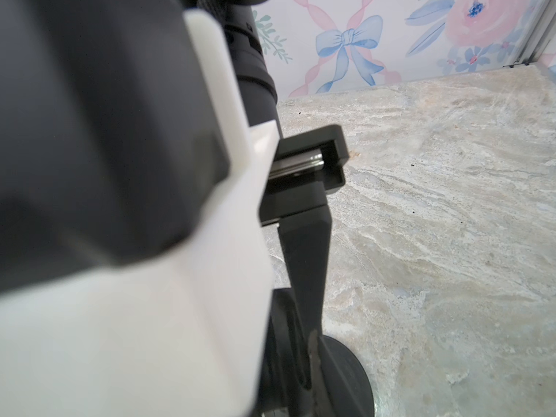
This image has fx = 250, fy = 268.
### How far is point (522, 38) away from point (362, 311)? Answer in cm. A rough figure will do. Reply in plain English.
I get 67 centimeters.

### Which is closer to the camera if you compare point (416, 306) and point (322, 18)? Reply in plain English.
Point (416, 306).

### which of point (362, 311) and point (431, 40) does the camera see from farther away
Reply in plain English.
The more distant is point (431, 40).

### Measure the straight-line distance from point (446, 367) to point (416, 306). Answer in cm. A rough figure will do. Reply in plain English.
Just about 6 centimeters.

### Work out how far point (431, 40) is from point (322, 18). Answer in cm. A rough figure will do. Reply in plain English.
That's roughly 25 centimeters.

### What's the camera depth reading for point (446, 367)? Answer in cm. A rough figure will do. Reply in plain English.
The depth is 26 centimeters.

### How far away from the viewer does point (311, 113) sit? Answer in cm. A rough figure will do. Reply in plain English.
About 54 centimeters.

